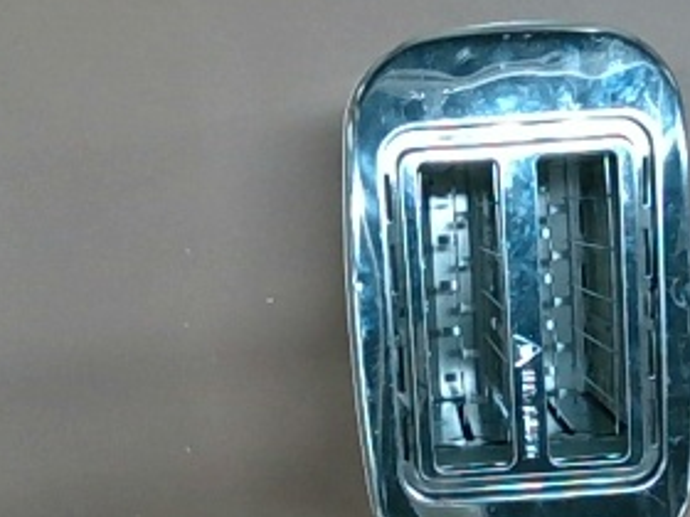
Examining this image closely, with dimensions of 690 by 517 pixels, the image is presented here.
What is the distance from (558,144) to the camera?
1.348 ft

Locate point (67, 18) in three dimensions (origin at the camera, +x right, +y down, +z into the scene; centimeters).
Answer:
(-16.9, -14.6, 60.8)

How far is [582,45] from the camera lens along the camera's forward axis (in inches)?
16.25

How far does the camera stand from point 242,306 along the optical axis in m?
0.609

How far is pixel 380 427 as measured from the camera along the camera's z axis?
16.80 inches

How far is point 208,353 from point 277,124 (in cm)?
15.0

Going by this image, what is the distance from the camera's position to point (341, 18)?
596 millimetres

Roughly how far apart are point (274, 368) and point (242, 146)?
14.0 cm

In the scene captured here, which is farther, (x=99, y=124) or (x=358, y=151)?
(x=99, y=124)

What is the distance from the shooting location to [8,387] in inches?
24.45

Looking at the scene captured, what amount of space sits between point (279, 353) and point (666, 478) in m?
0.270

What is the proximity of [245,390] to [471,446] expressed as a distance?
20.9 cm

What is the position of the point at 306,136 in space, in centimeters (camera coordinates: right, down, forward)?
(-2.3, -7.4, 60.1)

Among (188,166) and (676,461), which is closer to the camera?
(676,461)

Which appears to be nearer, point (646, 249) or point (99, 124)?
point (646, 249)

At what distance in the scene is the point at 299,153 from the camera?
602 mm

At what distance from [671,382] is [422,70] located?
6.99 inches

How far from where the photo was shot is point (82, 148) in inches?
24.06

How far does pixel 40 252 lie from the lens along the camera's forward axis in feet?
2.021

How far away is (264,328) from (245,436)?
0.072 metres

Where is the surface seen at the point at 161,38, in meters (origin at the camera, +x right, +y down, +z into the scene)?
(-0.111, -0.134, 0.605)
